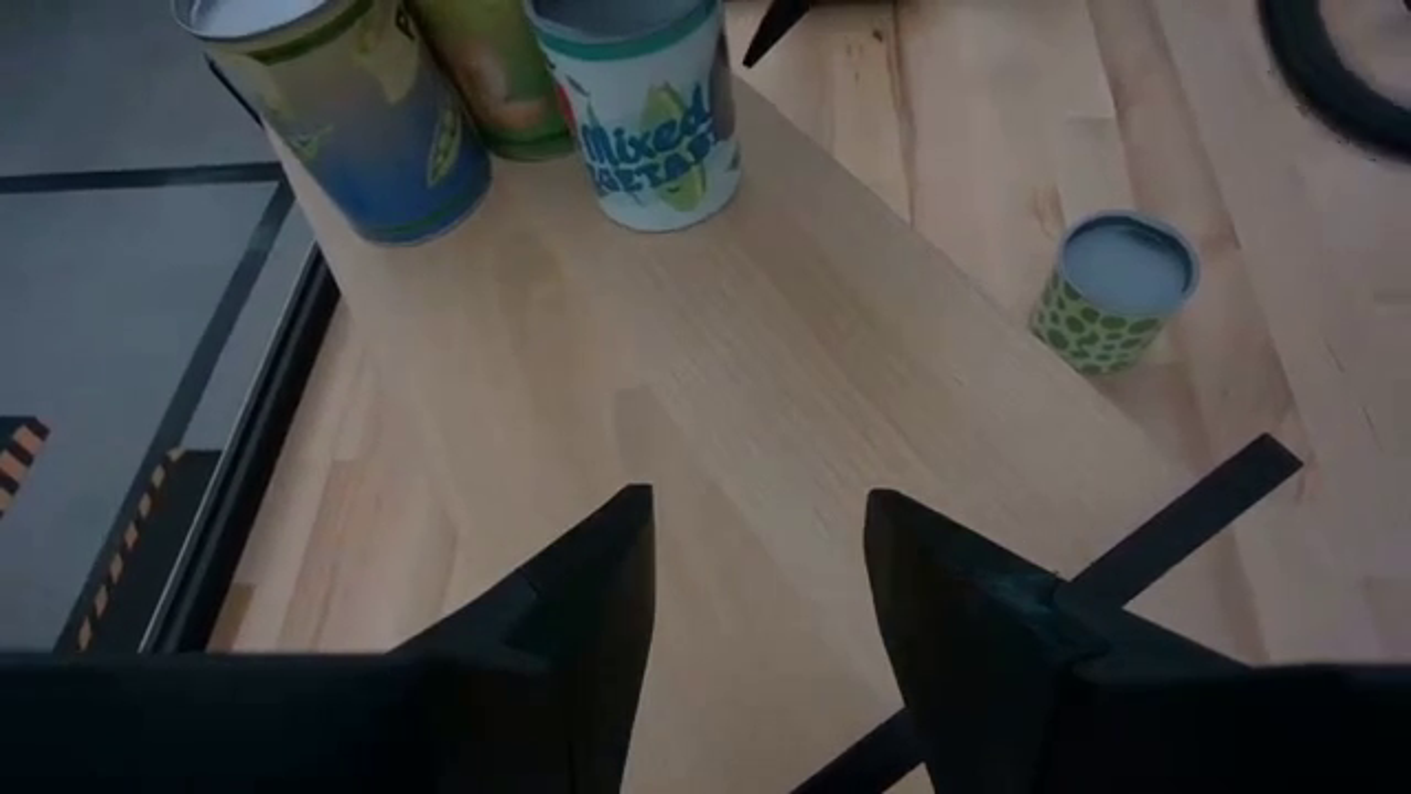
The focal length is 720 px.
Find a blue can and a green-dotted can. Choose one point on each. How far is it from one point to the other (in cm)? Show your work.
Blue can: pixel (325, 62), depth ~ 22.9 cm
Green-dotted can: pixel (1125, 279), depth ~ 35.2 cm
Offset in the image plane ~ 33.5 cm
Depth offset = 35.2 - 22.9 = 12.3 cm
Distance = sqrt(offset in the image plane**2 + depth offset**2) = sqrt(33.5**2 + 12.3**2) = 35.7 cm
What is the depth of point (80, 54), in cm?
224.7
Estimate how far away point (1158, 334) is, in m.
0.391
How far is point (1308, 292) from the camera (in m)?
0.391
